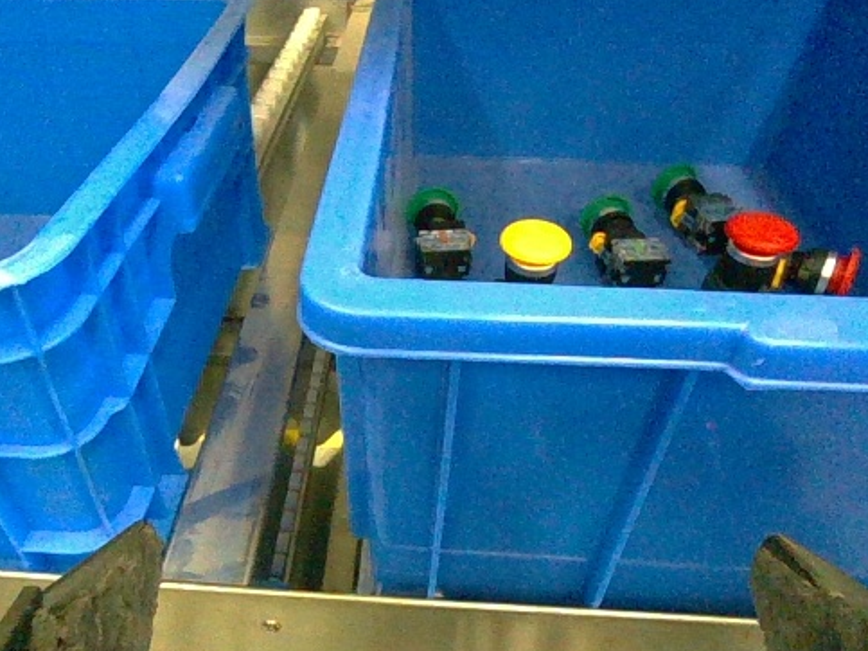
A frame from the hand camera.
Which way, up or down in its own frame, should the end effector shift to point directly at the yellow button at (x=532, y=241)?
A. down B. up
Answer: A.
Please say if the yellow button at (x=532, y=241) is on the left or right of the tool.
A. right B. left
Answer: A.
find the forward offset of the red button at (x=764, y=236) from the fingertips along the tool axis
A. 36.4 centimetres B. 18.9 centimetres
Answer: A.
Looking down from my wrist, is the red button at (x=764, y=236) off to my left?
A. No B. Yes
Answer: A.
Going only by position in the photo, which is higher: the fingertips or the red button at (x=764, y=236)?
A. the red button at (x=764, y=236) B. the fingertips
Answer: A.
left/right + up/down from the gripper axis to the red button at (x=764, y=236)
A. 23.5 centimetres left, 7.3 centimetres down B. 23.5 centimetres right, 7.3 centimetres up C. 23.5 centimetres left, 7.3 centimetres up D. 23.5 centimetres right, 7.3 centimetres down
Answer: D.
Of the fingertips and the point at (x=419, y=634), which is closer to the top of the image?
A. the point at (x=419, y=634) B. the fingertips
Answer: B.
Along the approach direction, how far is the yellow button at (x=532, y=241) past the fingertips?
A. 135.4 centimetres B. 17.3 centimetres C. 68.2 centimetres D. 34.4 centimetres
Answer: D.
